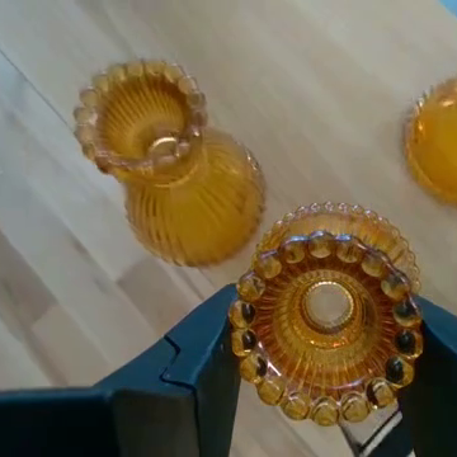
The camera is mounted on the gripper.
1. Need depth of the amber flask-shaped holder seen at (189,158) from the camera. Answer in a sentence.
It's about 5.0 inches away.
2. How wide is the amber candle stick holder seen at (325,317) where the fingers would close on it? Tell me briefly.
1.4 inches
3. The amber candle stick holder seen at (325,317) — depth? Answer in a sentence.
Its depth is about 3.4 inches.
